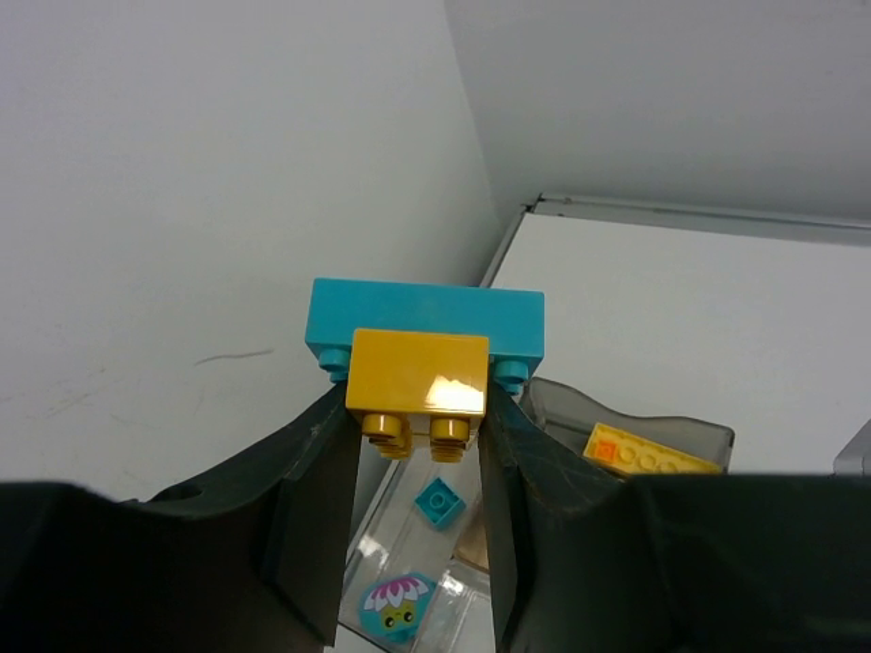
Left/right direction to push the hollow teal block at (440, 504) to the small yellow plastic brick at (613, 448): right.
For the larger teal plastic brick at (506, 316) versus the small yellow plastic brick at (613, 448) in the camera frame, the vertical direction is up.
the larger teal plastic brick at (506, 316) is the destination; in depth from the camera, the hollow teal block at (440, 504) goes closer
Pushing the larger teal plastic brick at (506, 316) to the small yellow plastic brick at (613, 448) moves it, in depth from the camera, farther
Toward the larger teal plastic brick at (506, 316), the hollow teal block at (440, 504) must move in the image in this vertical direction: up.
